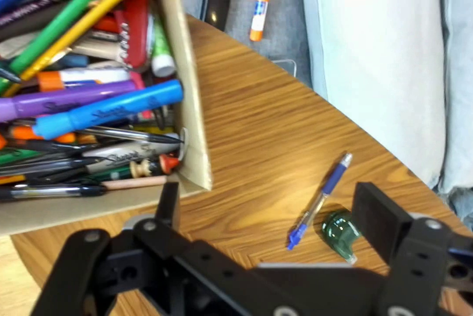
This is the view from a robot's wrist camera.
Q: how far is it the blue marker at pixel (113, 107) to the purple marker at pixel (51, 101)
(in m)
A: roughly 0.046 metres
Q: What does the blue marker at pixel (113, 107) measure lengthwise? (in m)
A: roughly 0.122 metres
Q: What's the minimum gripper opening that fits around the blue marker at pixel (113, 107)? (in m)
A: roughly 0.018 metres
Q: If I'm looking through this camera, how far away is the purple marker at pixel (51, 101)? (in m)
A: roughly 0.250 metres
